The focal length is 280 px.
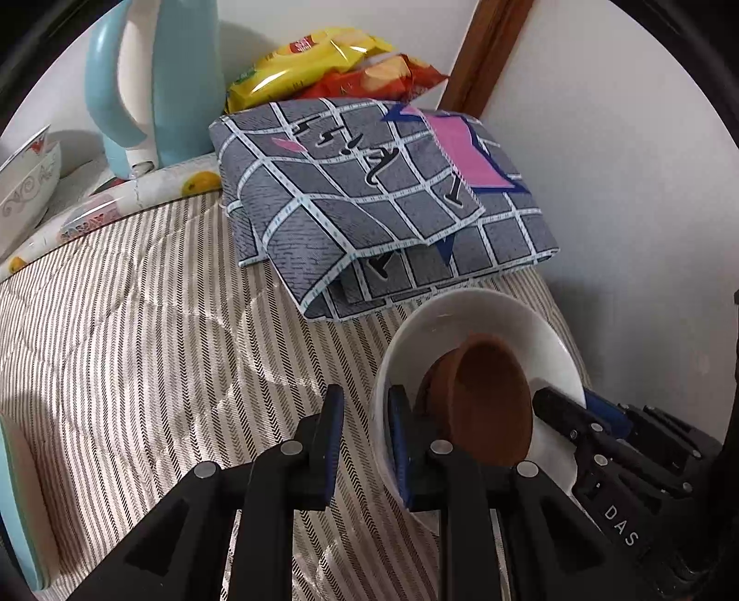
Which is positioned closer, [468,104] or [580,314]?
[580,314]

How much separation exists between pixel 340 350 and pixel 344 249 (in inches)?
2.58

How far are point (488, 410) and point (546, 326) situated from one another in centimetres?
5.8

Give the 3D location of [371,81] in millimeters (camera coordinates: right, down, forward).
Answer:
(5, -213, 184)

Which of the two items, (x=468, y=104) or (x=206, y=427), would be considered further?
(x=468, y=104)

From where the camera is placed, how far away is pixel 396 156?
0.641 feet

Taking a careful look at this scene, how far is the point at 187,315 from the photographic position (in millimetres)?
155

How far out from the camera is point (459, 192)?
20.5 cm

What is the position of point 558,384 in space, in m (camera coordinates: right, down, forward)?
(0.111, 0.036, 0.133)

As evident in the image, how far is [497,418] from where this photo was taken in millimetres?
128

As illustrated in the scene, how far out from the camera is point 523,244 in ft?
0.687

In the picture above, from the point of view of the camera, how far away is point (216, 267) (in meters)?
0.174

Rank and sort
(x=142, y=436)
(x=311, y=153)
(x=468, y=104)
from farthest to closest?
(x=468, y=104) → (x=311, y=153) → (x=142, y=436)

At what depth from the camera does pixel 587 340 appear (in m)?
0.312

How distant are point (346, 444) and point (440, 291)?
0.126 metres

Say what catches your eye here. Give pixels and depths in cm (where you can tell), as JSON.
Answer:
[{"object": "folded grey checked cloth", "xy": [378, 199], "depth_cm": 17.8}, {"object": "white bowl", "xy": [484, 319], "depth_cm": 14.4}, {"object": "light blue kettle", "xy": [153, 83]}, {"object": "smaller brown bowl", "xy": [489, 407], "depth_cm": 13.1}]

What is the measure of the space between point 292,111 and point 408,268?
0.154 meters

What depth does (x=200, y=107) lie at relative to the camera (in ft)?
0.562
